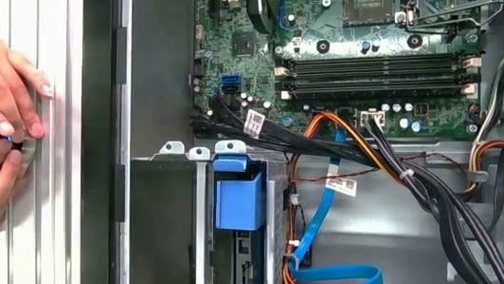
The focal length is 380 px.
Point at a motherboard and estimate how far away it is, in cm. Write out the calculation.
Pixel: (351, 23)
Opposite edges: (195, 30), (481, 34)
Apparent span = sqrt((481 - 195)^2 + (34 - 30)^2) = 286 px
True span ≈ 24.5 cm
Distance = focal length * true span / apparent span = 380 * 24.5 / 286 = 32.6 cm
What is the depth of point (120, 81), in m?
0.209
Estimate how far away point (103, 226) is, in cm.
20.5
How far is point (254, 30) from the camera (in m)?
0.347
